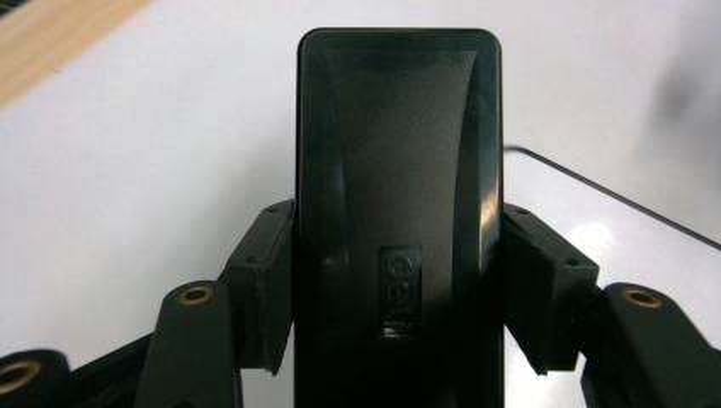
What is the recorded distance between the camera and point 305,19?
25.1 cm

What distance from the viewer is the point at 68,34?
26.3cm

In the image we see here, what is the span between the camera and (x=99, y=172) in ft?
0.638

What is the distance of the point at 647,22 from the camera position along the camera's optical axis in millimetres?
267

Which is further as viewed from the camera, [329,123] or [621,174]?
[621,174]

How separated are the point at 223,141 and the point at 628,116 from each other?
0.246 meters

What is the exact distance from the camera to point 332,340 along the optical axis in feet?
0.258

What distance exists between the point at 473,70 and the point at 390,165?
0.031 m

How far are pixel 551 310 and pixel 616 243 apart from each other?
156 millimetres

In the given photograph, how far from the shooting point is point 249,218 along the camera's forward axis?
0.187 metres

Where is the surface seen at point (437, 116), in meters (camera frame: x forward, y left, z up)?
(0.085, -0.018, 0.020)

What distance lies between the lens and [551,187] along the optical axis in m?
0.199

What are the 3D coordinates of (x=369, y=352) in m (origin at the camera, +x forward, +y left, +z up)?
(0.079, -0.002, -0.032)

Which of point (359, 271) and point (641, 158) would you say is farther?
point (641, 158)

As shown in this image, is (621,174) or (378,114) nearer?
(378,114)

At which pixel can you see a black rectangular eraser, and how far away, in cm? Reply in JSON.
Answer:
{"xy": [397, 196], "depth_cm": 8.1}

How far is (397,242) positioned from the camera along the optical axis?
80 millimetres
